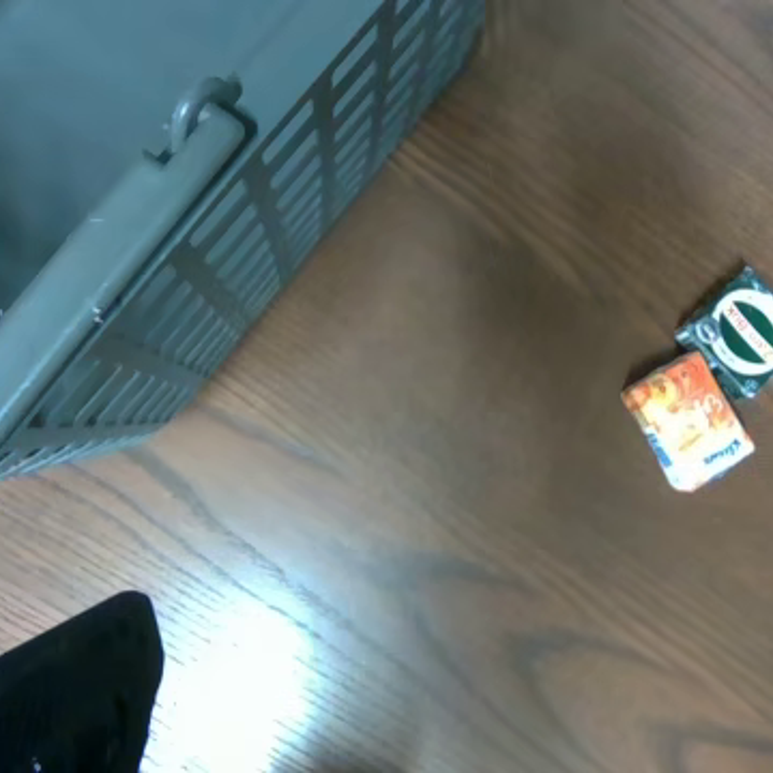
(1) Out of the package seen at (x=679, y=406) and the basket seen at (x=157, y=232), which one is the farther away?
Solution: The package
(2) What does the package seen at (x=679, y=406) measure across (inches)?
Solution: Approx. 2.2 inches
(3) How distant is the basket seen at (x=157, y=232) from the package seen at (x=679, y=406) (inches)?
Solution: Approx. 12.8 inches
